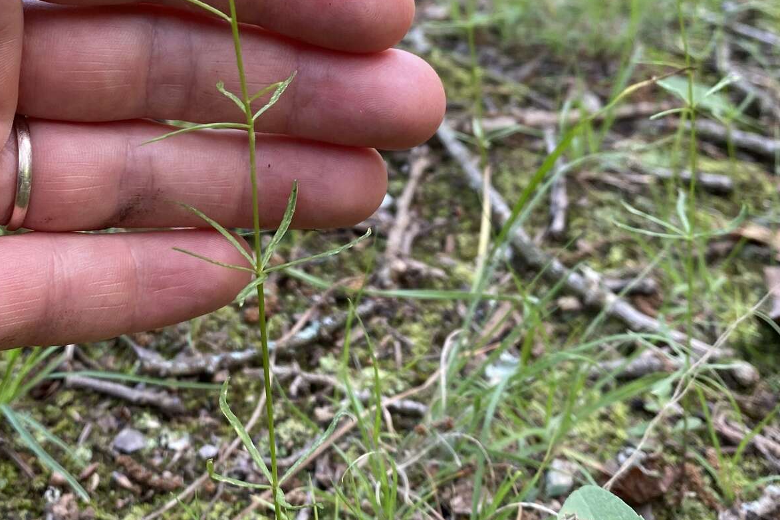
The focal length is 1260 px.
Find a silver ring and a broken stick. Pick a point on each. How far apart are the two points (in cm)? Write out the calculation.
Silver ring: pixel (22, 173), depth ≈ 26.3 cm
Broken stick: pixel (576, 274), depth ≈ 31.0 cm
Offset across the image ≈ 12.8 cm
Depth offset = 31.0 - 26.3 = 4.7 cm
Total distance = sqrt(offset across the image^2 + depth offset^2) = sqrt(12.8^2 + 4.7^2) = 13.6 cm
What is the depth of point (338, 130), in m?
0.27
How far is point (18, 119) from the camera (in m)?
0.27
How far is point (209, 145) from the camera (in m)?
0.27
